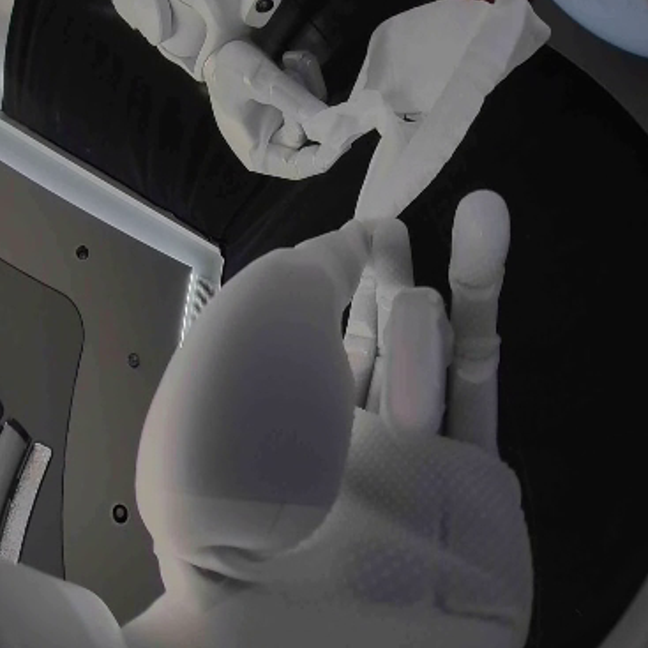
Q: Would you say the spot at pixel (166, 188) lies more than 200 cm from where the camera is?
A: Nope.
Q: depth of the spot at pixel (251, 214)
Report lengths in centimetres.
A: About 130.0 cm.
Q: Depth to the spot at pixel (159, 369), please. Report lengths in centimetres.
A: About 103.7 cm.
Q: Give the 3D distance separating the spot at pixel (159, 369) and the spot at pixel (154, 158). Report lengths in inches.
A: About 35.3 in.
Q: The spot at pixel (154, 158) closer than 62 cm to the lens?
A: Nope.
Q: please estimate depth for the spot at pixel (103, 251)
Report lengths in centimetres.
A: About 89.3 cm.
